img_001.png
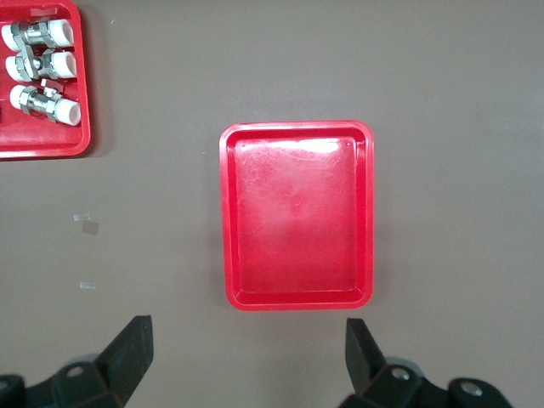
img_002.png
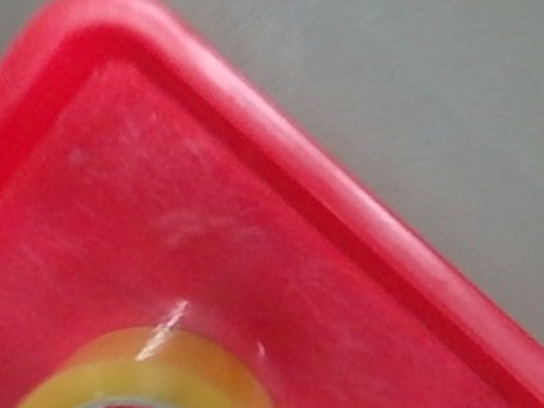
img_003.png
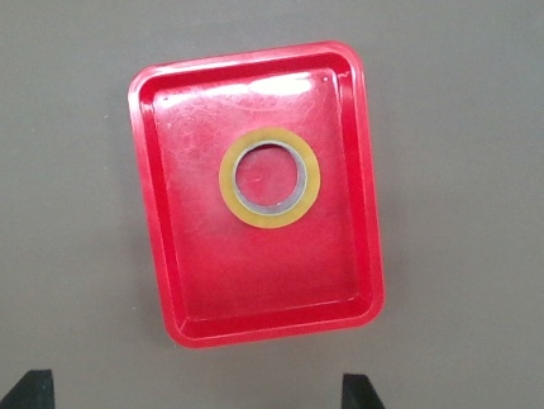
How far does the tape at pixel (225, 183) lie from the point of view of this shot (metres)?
0.549 meters
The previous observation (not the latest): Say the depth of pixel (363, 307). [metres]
0.308 meters
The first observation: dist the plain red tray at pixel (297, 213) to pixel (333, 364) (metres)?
0.300 meters
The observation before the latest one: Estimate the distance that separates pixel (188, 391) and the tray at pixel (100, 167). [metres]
0.102 meters
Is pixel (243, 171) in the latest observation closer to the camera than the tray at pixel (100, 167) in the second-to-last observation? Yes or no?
no
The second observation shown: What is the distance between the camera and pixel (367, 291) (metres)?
0.307 meters
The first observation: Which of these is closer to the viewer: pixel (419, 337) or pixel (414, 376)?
pixel (414, 376)
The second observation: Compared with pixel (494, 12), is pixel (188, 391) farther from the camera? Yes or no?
no
